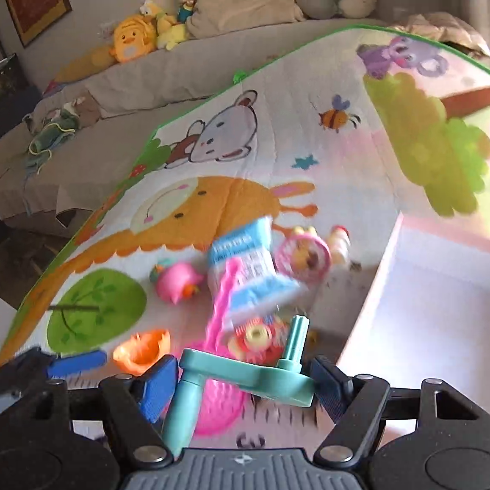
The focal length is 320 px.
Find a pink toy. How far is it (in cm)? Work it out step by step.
Pixel: (176, 281)
Endpoints: (155, 289), (194, 270)
Span in the image = sqrt((194 - 155)^2 + (289 - 270)^2) = 43 px
Physical span ≈ 4.8 cm
Distance = focal length * physical span / span in the image = 320 * 4.8 / 43 = 35.7 cm
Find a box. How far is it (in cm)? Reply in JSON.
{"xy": [477, 314], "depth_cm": 24.8}
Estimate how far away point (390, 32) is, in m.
0.395
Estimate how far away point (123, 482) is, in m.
0.047
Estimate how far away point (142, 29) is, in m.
1.109
